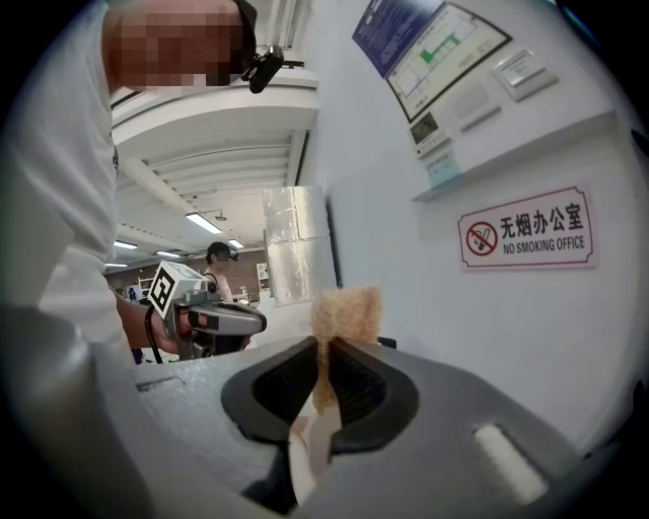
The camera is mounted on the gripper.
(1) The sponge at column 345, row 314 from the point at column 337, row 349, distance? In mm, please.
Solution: 24 mm
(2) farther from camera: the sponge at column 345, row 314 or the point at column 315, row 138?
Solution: The point at column 315, row 138
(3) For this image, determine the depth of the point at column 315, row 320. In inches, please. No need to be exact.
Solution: 4 in
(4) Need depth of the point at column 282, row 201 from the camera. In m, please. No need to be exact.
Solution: 0.85 m
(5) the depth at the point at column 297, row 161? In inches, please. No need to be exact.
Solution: 65 in
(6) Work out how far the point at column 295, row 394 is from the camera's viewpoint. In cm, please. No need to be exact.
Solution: 7 cm
